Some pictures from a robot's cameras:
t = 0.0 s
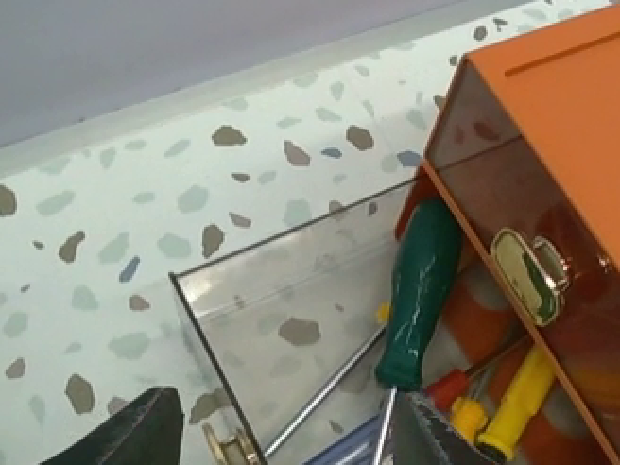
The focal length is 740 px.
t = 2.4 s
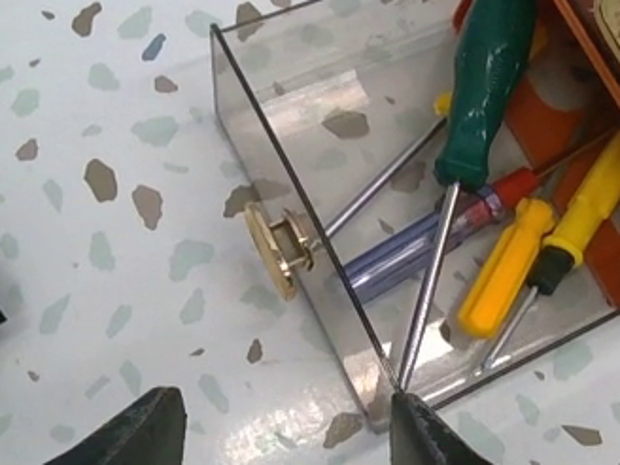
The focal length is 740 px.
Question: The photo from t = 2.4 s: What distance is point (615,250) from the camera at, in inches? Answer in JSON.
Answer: {"result_in": 13.1}

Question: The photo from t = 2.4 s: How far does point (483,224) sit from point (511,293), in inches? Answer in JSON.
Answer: {"result_in": 1.3}

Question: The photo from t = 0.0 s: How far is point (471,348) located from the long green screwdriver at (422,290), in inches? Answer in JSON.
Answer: {"result_in": 2.3}

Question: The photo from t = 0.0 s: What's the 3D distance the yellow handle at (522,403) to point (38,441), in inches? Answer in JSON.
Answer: {"result_in": 9.1}

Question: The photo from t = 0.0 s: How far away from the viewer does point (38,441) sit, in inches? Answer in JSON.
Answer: {"result_in": 13.4}

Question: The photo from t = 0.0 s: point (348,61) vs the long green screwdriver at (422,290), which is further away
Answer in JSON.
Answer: {"result": "point (348,61)"}

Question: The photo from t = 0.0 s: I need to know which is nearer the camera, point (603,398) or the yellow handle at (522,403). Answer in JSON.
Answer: {"result": "point (603,398)"}

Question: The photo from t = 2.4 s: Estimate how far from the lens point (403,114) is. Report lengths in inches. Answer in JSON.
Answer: {"result_in": 13.8}

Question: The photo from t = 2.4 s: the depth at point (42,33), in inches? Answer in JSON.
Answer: {"result_in": 13.5}

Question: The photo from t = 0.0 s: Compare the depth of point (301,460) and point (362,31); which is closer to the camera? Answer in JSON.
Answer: {"result": "point (301,460)"}

